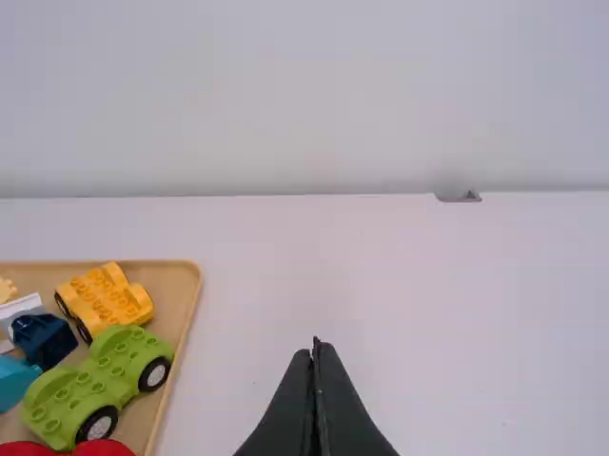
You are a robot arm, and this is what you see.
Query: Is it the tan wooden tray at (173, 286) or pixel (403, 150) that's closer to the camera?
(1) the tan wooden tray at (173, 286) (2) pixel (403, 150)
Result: (1) the tan wooden tray at (173, 286)
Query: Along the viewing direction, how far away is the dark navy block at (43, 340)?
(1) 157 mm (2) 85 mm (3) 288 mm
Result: (3) 288 mm
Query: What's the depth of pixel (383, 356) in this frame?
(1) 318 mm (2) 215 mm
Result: (1) 318 mm
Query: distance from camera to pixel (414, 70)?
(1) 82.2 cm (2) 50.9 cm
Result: (2) 50.9 cm
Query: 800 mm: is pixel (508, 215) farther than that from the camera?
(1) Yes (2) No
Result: (2) No
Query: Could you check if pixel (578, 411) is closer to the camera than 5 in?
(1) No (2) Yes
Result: (1) No
